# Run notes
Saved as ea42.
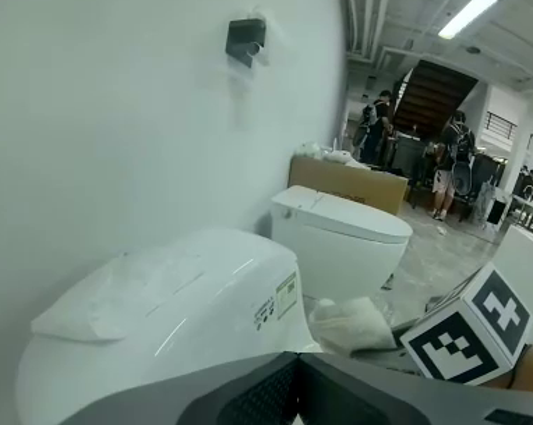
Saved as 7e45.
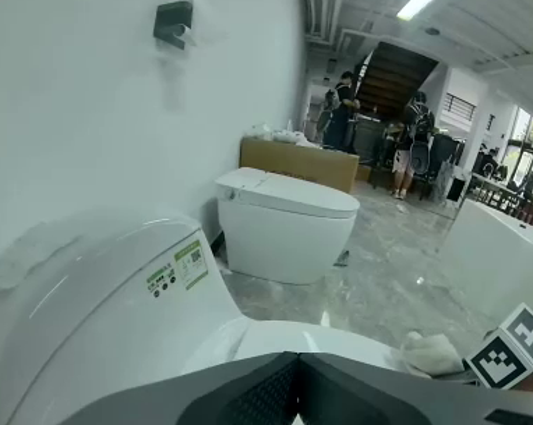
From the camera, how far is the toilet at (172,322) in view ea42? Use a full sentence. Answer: From the lens, the toilet at (172,322) in view ea42 is about 149 millimetres away.
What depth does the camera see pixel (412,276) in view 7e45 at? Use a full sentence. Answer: The camera is separated from pixel (412,276) in view 7e45 by 1228 millimetres.
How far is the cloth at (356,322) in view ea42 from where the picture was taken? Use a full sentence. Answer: In camera coordinates, the cloth at (356,322) in view ea42 has a depth of 214 millimetres.
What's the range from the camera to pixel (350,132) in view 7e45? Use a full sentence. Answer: By my estimate, pixel (350,132) in view 7e45 is 3992 millimetres from the camera.
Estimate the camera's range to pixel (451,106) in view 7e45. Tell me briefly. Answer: The scene depth at pixel (451,106) in view 7e45 is 3697 millimetres.
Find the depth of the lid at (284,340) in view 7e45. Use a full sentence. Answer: The range from the camera to the lid at (284,340) in view 7e45 is 316 millimetres.
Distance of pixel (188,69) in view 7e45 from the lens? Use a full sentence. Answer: The distance between the lens and pixel (188,69) in view 7e45 is 745 millimetres.
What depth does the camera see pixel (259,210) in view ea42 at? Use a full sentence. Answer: The distance from the camera to pixel (259,210) in view ea42 is 1127 millimetres.
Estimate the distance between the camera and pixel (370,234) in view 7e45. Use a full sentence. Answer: The range from the camera to pixel (370,234) in view 7e45 is 1785 millimetres.
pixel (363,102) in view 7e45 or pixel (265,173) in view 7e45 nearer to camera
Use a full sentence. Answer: When pixel (363,102) in view 7e45 and pixel (265,173) in view 7e45 are compared by distance to the camera, the closer is pixel (265,173) in view 7e45.
